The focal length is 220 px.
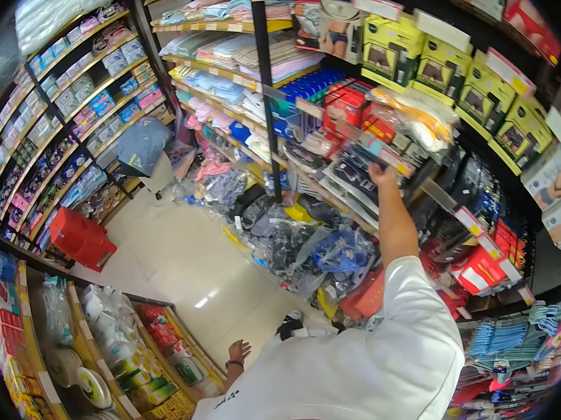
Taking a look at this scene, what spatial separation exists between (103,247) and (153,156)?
102.0 cm

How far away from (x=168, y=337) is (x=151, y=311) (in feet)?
0.700

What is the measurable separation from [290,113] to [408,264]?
2.004 ft

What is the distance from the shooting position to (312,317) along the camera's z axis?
1.352 meters

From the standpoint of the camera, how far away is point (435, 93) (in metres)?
0.421

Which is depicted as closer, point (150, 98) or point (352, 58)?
point (352, 58)

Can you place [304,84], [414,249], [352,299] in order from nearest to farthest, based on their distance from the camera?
[414,249]
[304,84]
[352,299]

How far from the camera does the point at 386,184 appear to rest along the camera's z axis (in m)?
0.545

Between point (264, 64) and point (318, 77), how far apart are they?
239 mm

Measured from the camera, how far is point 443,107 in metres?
0.423

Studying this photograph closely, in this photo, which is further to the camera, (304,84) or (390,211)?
(304,84)

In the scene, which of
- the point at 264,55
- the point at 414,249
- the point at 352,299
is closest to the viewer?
the point at 414,249

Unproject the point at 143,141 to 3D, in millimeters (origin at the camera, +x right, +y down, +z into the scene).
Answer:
(-1130, -570, 1451)

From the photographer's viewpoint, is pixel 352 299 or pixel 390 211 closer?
pixel 390 211

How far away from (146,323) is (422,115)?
1672 mm

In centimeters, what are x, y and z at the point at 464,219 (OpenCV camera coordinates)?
(45.3, 2.0, 38.5)

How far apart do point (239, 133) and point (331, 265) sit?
34.59 inches

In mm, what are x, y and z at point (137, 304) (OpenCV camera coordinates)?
(-863, 576, 1002)

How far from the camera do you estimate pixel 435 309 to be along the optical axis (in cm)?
19.9

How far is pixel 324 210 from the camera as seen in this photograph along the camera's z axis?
1181 millimetres

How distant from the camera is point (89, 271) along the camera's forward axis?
1443 mm

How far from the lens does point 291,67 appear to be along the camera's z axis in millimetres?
679

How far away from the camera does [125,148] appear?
56.48 inches
